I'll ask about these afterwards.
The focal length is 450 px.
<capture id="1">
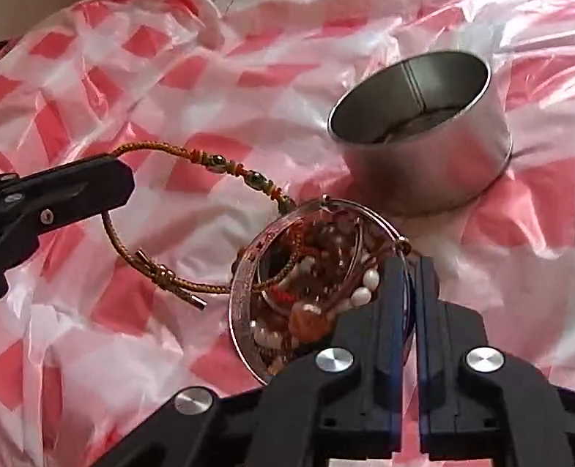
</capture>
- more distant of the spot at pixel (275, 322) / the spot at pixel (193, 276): the spot at pixel (193, 276)
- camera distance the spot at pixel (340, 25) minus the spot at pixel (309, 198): 163 mm
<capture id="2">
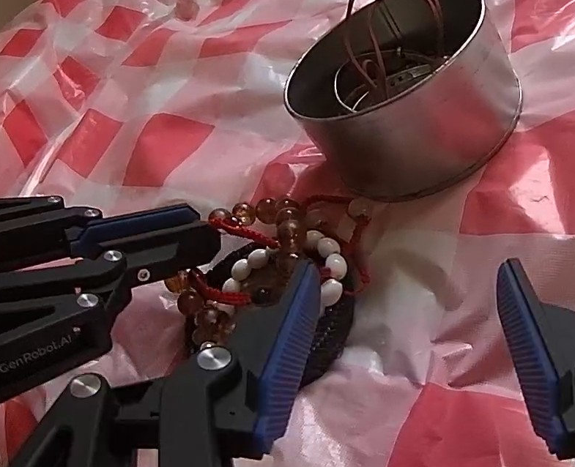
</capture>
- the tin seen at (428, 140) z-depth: 161 mm
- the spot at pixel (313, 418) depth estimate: 151 mm
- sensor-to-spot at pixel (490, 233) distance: 146 mm
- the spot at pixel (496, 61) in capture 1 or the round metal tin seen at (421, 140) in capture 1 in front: the round metal tin seen at (421, 140) in capture 1
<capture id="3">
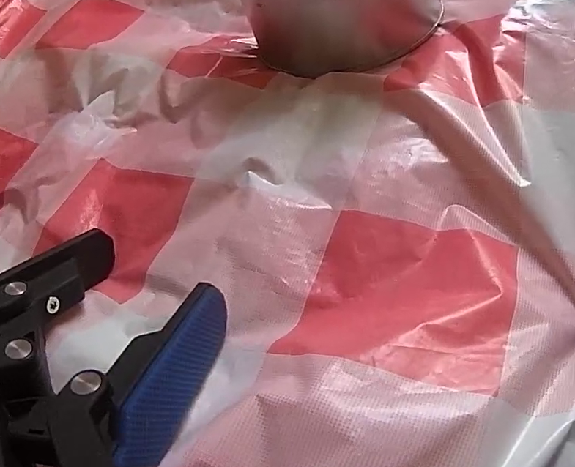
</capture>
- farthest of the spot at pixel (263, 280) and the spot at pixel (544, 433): the spot at pixel (263, 280)
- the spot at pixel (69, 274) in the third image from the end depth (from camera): 322 mm
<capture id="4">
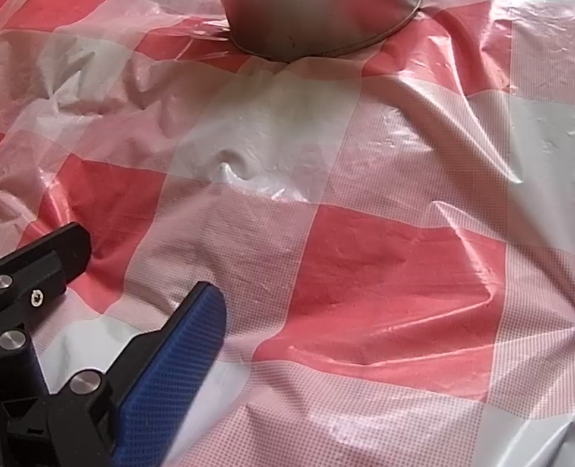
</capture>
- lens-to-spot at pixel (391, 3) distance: 168 mm
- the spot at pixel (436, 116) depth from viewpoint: 141 mm
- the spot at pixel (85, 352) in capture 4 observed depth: 120 mm
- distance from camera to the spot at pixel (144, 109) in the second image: 322 mm
